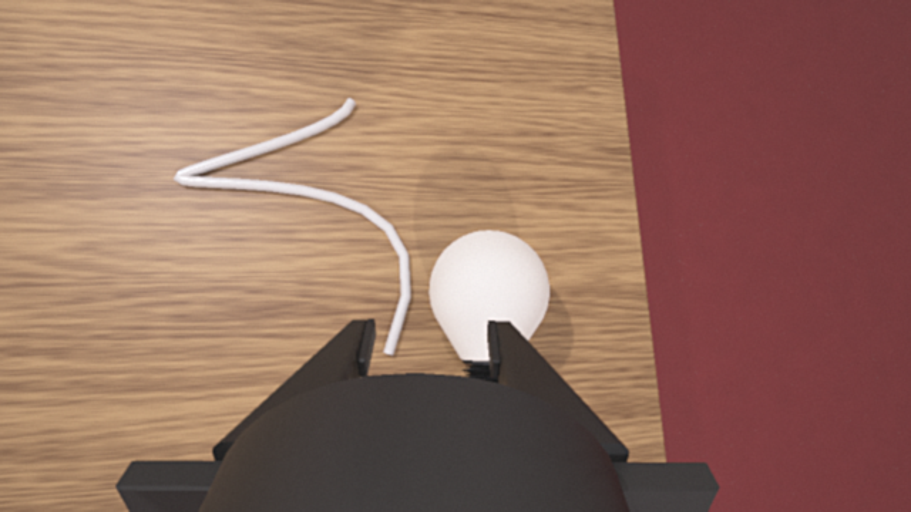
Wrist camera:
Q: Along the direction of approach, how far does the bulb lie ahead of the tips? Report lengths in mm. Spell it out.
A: Sixty-five millimetres
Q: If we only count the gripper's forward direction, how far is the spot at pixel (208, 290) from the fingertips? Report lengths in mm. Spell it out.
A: Ninety-three millimetres
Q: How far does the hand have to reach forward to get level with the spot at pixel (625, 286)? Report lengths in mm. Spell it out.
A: One hundred thirty millimetres
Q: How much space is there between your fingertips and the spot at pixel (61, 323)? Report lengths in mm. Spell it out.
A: Two hundred one millimetres
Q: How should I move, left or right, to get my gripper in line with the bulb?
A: Right
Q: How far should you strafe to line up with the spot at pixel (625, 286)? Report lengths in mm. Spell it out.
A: One hundred eleven millimetres right
